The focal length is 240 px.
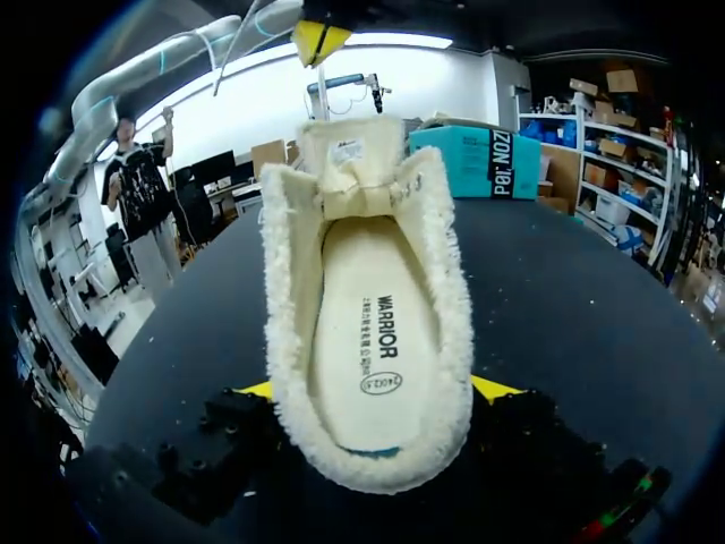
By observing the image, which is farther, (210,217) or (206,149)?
(206,149)

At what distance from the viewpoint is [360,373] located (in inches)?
3.83

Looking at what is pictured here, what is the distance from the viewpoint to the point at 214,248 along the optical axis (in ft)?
1.078

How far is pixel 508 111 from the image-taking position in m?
2.447

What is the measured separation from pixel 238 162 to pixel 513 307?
347.4 centimetres

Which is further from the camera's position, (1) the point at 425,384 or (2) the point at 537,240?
(2) the point at 537,240

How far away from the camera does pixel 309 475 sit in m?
0.076

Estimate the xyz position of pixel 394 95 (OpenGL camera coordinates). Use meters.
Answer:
(0.239, 2.735, -2.536)

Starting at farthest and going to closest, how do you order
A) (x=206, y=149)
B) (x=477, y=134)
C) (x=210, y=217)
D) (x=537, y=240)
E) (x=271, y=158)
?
(x=206, y=149)
(x=210, y=217)
(x=271, y=158)
(x=477, y=134)
(x=537, y=240)

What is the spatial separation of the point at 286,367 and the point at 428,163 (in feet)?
0.349

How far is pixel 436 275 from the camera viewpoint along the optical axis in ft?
0.284

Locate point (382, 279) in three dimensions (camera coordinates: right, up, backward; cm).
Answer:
(0.3, 0.6, -13.9)

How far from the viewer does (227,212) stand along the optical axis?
2184mm

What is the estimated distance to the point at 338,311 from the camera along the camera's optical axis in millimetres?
128

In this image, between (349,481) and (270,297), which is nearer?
(349,481)

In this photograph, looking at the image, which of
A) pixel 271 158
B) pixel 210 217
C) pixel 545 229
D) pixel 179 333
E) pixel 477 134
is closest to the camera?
pixel 179 333

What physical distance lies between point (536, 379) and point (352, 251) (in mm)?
142

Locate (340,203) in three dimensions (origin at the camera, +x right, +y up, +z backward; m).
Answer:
(-0.027, 0.062, -0.162)

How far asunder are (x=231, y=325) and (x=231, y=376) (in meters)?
0.055

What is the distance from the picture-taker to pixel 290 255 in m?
0.094

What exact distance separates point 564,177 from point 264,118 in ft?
11.360

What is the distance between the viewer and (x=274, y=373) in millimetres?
71

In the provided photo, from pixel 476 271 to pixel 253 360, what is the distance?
191 mm
